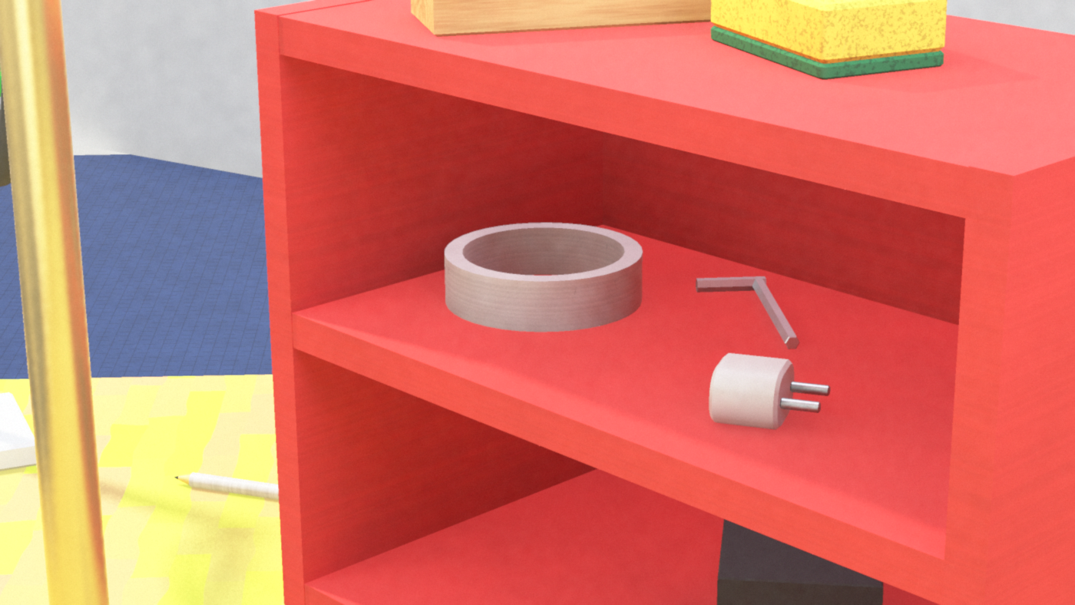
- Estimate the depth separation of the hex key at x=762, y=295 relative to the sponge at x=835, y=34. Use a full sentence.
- Relative to the sponge at x=835, y=34, the hex key at x=762, y=295 is further back by 18.3 cm.
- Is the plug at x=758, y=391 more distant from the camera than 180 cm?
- No
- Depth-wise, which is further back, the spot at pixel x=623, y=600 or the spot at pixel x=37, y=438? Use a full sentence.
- From the camera's viewpoint, the farther of the spot at pixel x=623, y=600 and the spot at pixel x=37, y=438 is the spot at pixel x=623, y=600.
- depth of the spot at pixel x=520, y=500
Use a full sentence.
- The estimated depth of the spot at pixel x=520, y=500 from the camera is 109.7 cm.
